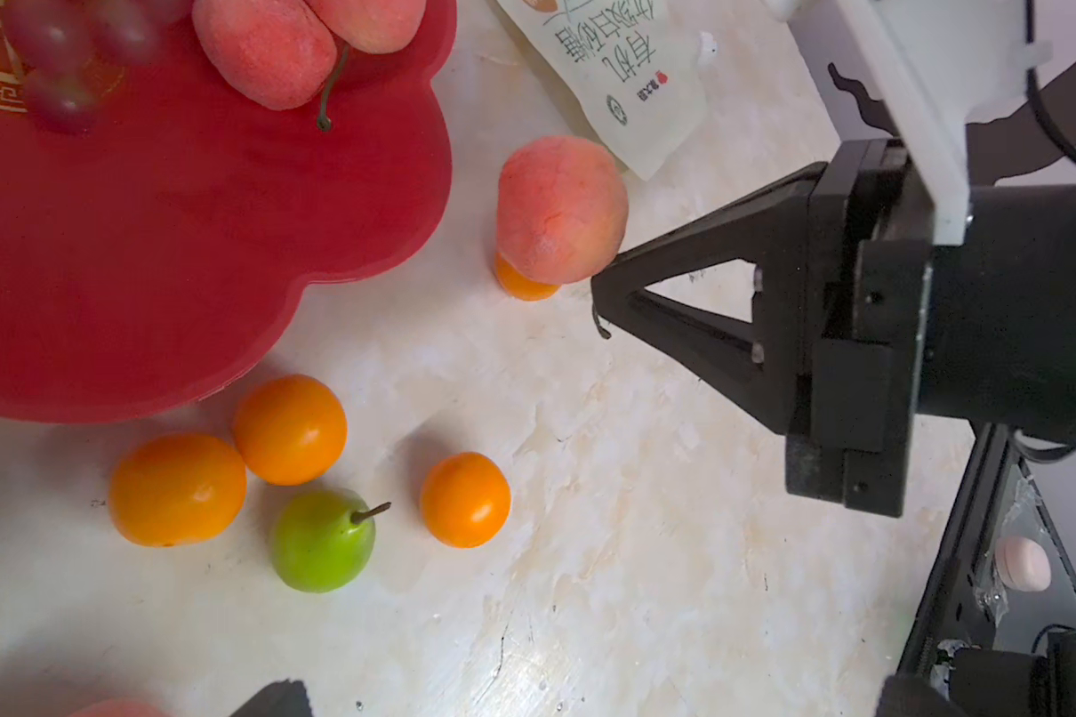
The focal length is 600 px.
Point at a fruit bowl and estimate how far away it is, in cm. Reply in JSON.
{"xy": [43, 274], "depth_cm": 16.5}
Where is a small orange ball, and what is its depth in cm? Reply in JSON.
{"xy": [464, 496], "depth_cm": 21.5}
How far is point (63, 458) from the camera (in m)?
0.17
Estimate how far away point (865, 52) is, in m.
0.13
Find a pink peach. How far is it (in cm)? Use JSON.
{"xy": [269, 44], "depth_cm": 18.8}
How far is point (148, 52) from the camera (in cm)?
17.6
